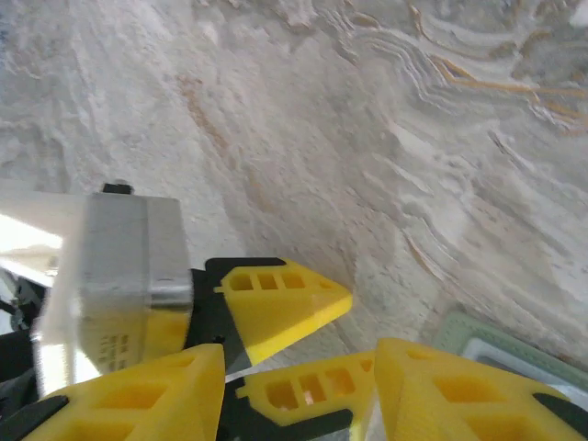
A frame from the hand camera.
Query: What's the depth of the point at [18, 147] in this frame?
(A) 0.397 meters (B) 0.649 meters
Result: (A) 0.397 meters
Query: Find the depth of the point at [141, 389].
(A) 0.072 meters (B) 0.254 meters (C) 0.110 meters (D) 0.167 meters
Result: (A) 0.072 meters
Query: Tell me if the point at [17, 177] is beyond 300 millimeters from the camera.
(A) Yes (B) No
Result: (A) Yes
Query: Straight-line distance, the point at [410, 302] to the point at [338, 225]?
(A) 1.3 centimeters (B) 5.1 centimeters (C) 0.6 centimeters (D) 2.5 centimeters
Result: (B) 5.1 centimeters
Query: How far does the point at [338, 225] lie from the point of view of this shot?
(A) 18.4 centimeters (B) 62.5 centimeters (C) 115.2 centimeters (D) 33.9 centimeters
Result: (A) 18.4 centimeters
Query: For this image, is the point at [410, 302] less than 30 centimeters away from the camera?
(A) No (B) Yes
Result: (B) Yes
